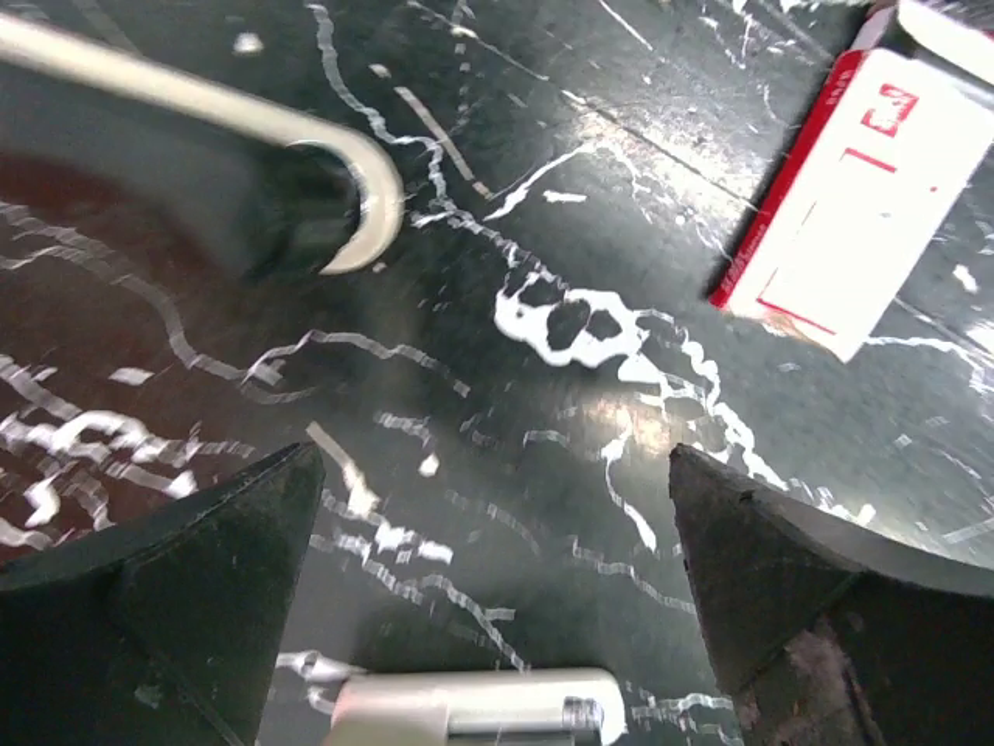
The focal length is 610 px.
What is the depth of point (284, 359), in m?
0.18
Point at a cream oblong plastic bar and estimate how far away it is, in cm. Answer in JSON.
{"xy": [47, 50], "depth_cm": 15.3}
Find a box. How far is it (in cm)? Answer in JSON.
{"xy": [895, 135], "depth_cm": 14.6}
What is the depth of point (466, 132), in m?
0.16
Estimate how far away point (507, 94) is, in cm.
15.4
